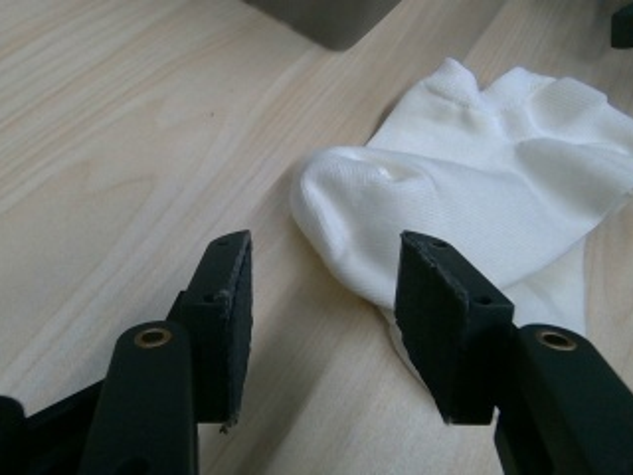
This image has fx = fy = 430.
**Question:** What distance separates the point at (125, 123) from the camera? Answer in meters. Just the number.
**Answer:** 0.155

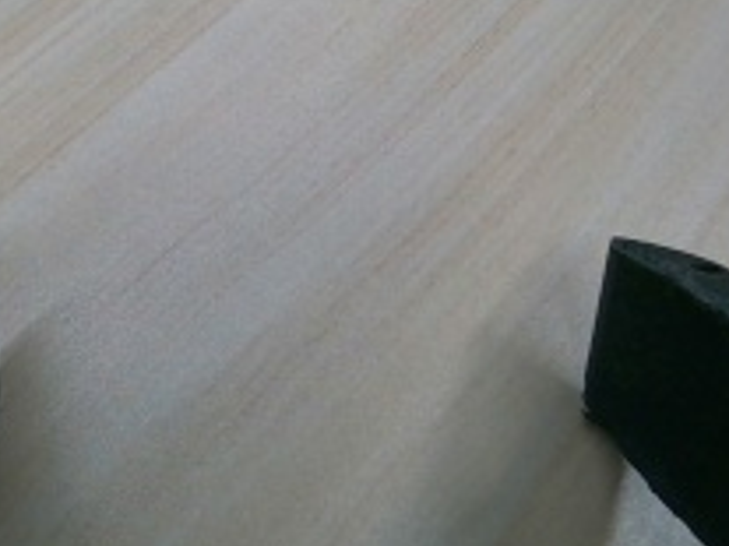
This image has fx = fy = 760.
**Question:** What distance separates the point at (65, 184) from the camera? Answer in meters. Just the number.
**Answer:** 0.110

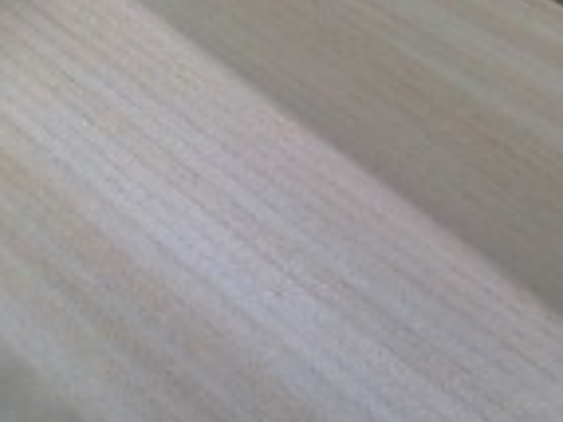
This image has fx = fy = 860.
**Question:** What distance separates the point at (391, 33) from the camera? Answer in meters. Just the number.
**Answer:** 0.135

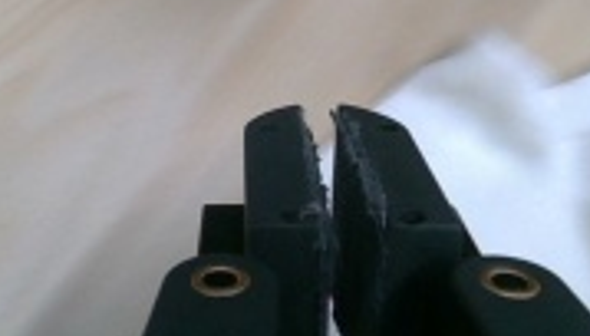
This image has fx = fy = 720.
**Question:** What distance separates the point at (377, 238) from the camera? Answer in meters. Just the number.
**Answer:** 0.079

